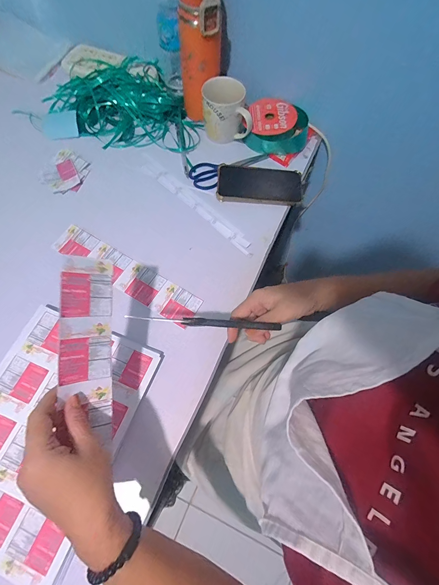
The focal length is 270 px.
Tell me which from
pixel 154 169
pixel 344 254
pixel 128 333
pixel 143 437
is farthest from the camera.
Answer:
pixel 344 254

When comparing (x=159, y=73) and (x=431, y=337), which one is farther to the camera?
(x=159, y=73)

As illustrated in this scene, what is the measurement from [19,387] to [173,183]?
1.415ft

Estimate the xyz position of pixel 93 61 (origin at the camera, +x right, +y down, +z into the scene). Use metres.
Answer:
(-0.298, -0.549, 0.650)

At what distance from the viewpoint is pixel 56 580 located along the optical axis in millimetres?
324

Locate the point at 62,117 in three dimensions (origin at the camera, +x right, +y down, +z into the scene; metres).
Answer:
(-0.351, -0.391, 0.612)

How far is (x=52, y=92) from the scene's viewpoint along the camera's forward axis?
2.051ft

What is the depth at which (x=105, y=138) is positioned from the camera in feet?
1.97

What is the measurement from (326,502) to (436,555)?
0.07m

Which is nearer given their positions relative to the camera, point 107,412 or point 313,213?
point 107,412

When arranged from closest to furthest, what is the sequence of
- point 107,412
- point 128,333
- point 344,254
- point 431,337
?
point 431,337 → point 107,412 → point 128,333 → point 344,254

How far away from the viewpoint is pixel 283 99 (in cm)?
58.0

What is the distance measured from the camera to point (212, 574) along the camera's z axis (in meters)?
0.29

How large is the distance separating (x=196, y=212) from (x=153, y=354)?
27.7cm

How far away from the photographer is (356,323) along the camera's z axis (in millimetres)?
286

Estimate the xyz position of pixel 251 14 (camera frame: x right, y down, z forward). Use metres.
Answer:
(0.054, -0.475, 0.468)

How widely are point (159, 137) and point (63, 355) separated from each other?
50.5cm

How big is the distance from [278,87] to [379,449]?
25.64 inches

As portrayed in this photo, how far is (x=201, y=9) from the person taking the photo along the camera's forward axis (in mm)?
443

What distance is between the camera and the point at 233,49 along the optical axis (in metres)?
0.56

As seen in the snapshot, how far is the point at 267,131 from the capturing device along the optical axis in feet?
1.81

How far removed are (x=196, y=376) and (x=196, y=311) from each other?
104 mm

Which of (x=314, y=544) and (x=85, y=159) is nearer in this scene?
(x=314, y=544)
